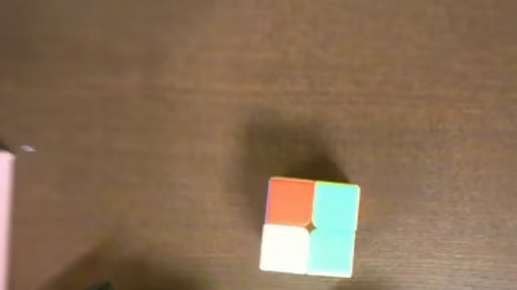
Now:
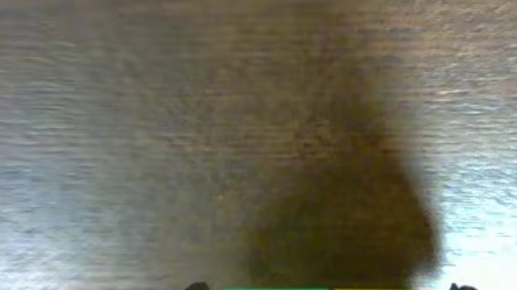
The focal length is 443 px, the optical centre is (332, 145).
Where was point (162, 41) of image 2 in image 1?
[271, 117]
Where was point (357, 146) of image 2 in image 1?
[329, 153]
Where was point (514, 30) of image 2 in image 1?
[377, 119]
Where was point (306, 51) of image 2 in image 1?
[315, 122]
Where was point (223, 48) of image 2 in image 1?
[290, 120]
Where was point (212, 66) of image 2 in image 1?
[286, 125]
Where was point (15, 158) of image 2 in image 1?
[216, 151]
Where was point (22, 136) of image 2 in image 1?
[221, 144]
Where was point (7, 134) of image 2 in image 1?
[216, 143]
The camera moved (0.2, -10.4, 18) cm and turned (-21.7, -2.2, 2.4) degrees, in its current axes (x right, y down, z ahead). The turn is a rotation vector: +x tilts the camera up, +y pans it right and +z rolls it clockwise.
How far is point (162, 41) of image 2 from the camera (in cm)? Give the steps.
In image 1: (271, 117)
Lens distortion: small
Without the rotation = (271, 117) rotated by (21.7, 2.2, -2.4) degrees = (278, -61)
Shift in x = 278 - 162 = 116 px
Pixels from centre = 278 - 332 = -54 px
Depth = (focal length × move right - pixels from centre × move ahead) / shift = (443 × 0.2 - (-54) × 18) / 116 = (88.6 - (-972)) / 116 = 1060.6 / 116 = 9.1 cm
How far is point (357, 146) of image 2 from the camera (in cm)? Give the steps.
In image 1: (329, 153)
Lens distortion: small
Without the rotation = (329, 153) rotated by (21.7, 2.2, -2.4) degrees = (343, -22)
Shift in y = -22 - 146 = -168 px
Pixels from centre = -22 - 145 = -167 px
Depth = (focal length × move down - pixels from centre × move ahead) / shift = (443 × (-10.4) - (-167) × 18) / (-168) = (-4607.2 - (-3006)) / (-168) = -1601.2 / (-168) = 9.5 cm
